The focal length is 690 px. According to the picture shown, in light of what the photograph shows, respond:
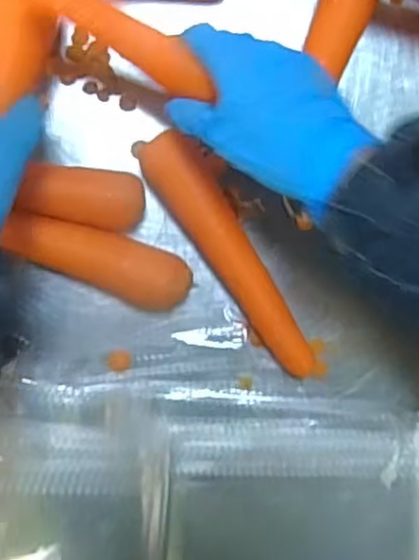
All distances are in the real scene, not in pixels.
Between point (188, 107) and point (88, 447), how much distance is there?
0.23 m

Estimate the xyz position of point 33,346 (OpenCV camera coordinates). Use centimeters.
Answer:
(-12.0, 4.3, 48.6)

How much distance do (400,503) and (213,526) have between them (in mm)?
127

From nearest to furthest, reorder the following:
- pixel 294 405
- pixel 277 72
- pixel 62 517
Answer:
pixel 277 72 < pixel 62 517 < pixel 294 405

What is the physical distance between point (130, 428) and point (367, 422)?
16.1 centimetres

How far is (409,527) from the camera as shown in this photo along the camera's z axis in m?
0.50

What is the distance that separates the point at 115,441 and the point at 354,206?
238 mm

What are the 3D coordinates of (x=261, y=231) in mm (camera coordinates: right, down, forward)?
(37, -35, 486)

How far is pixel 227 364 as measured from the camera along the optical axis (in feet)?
1.62

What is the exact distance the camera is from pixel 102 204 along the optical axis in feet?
1.46

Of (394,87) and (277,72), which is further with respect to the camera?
(394,87)

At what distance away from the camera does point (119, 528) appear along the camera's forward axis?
0.46 m

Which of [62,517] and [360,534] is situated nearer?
[62,517]

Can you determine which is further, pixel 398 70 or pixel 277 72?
pixel 398 70

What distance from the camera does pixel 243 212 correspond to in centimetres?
48.5

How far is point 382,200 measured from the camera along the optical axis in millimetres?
321

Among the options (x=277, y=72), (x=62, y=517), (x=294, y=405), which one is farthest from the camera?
(x=294, y=405)

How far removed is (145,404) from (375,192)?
0.23 metres

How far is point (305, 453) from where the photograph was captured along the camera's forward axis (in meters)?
0.49

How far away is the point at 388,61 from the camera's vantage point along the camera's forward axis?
0.49m

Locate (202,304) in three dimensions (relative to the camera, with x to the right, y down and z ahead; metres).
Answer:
(-0.005, 0.016, 0.490)

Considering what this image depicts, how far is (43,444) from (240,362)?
139 millimetres

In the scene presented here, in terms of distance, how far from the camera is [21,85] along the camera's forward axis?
41.3 centimetres
